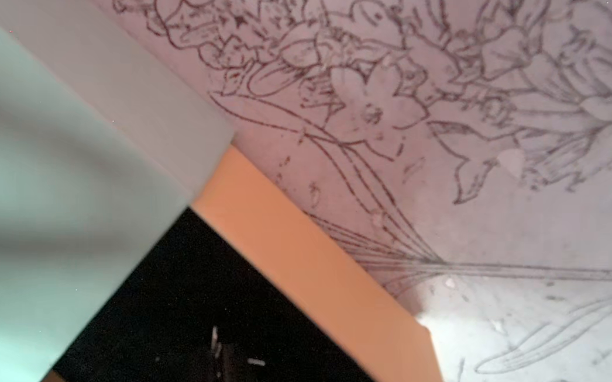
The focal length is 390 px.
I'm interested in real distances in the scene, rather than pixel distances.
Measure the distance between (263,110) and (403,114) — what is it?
3.2cm

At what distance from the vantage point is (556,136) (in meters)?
0.097

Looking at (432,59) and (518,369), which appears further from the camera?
(518,369)

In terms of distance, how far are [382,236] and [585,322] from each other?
50 millimetres

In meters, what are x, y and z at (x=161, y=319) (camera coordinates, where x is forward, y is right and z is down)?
(0.097, -0.037, 0.030)

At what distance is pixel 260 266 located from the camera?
0.242ft

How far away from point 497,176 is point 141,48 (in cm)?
8.7

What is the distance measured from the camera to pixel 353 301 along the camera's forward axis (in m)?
0.093

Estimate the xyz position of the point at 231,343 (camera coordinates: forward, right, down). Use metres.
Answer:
(0.097, -0.019, 0.034)

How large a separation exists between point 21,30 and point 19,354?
72 millimetres

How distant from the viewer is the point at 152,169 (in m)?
0.064

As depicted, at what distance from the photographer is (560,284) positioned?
112mm

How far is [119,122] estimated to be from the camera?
63 millimetres

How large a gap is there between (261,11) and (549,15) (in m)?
0.056

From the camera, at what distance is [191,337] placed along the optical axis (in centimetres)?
9.9

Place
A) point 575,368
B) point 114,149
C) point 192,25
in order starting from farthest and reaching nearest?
point 575,368 → point 192,25 → point 114,149

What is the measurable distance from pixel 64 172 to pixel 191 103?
0.110ft

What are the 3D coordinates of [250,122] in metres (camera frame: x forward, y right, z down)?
(0.097, -0.014, -0.016)

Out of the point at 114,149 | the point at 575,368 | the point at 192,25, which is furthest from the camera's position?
the point at 575,368

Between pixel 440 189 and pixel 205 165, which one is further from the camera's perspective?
pixel 440 189

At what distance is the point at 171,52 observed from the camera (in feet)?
0.296

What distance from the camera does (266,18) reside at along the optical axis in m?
0.087

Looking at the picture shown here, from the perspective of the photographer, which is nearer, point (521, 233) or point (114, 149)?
point (114, 149)
